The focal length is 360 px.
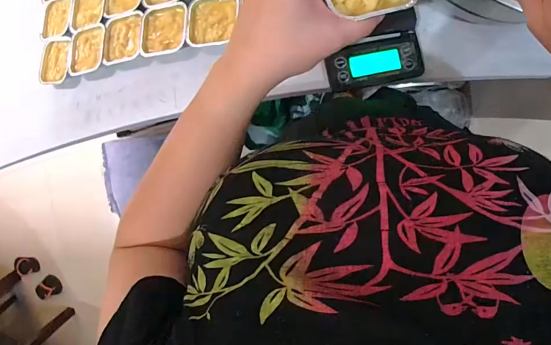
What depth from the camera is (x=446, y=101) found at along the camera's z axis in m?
0.917

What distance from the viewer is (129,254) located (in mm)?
276

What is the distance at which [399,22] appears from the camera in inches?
16.52

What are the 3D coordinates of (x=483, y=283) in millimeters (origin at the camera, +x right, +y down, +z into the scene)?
(97, 54, 143)

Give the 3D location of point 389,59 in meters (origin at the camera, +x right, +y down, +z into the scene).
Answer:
(0.143, -0.150, 0.434)

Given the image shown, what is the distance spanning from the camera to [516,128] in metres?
1.012

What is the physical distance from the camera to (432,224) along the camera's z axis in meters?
0.170

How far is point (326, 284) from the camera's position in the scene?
0.522ft

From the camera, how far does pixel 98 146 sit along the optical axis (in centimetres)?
132.2

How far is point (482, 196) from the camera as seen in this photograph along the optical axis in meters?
0.169

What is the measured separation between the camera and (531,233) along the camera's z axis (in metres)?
0.150
